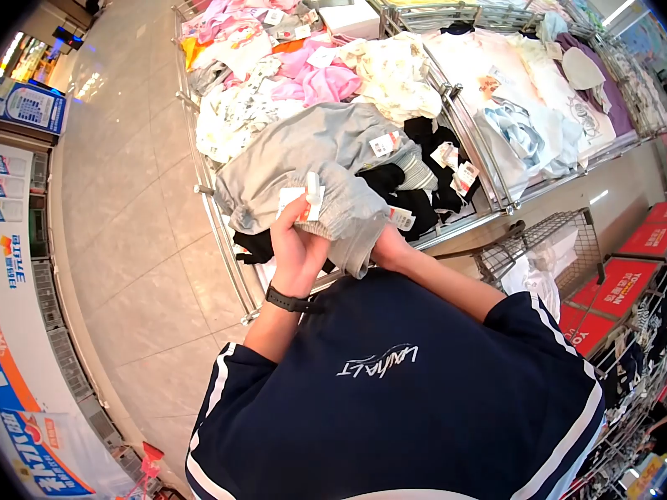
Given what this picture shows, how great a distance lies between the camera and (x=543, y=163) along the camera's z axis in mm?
562

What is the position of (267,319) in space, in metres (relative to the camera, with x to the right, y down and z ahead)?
(-0.099, 0.104, 0.364)

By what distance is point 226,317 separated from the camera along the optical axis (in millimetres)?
1628

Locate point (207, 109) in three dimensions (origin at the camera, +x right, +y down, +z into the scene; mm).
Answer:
(-397, -440, 643)

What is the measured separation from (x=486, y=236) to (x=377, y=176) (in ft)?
3.707

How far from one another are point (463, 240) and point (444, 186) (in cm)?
97.2

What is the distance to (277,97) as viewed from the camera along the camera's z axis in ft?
1.964

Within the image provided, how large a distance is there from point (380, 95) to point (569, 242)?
950 mm

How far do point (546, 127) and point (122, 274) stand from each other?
2691 mm

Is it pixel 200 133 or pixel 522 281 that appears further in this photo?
pixel 522 281

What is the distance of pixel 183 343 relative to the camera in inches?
63.81

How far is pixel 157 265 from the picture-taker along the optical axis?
5.188 ft

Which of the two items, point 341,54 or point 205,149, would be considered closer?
point 341,54

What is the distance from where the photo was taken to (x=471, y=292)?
356 millimetres

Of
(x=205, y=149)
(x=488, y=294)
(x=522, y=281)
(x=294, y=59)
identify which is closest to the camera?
(x=488, y=294)

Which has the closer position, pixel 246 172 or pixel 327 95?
pixel 327 95

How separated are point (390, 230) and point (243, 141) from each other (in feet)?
1.620

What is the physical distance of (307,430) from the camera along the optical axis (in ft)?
0.600

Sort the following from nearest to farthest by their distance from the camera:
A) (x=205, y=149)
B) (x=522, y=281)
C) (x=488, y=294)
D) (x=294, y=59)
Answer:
(x=488, y=294) → (x=294, y=59) → (x=205, y=149) → (x=522, y=281)

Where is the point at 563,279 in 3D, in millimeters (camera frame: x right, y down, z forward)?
(1148, 144, 889)

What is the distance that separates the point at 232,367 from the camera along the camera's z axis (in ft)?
1.096

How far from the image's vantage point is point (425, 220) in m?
0.620

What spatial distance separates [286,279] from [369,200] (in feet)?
0.491
